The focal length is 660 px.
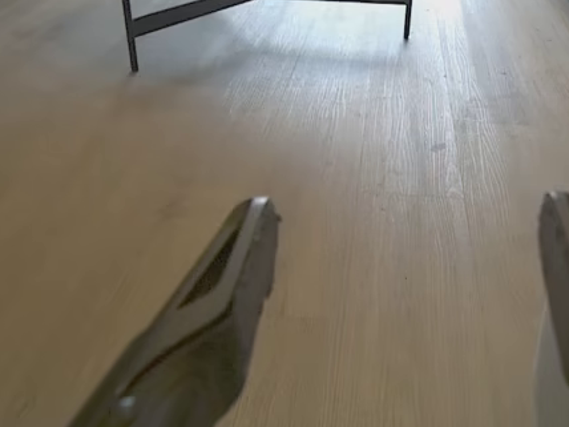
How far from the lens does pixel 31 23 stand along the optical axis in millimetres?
1797

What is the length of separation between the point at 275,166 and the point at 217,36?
2.182 ft

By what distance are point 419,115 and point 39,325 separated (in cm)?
77.8

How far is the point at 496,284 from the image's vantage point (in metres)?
0.903

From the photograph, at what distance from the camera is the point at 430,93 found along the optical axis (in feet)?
4.623

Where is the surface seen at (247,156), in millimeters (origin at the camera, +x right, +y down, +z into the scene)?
(-64, -102, 1210)

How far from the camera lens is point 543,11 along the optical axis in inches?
74.18

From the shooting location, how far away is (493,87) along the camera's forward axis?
4.682 feet

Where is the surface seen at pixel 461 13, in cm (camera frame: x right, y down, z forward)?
(51.9, -58.5, 186.0)

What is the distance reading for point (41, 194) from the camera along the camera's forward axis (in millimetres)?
1130

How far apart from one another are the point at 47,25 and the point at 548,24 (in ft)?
4.510

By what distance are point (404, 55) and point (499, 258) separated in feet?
2.626

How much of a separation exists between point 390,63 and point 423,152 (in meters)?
0.438

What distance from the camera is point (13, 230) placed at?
3.456ft

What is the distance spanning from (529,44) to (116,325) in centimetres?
127.2

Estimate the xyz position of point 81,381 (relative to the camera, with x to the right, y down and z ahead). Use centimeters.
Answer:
(-21.8, 18.0, 81.5)

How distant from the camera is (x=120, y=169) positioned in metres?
1.185

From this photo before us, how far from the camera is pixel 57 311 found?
912 millimetres
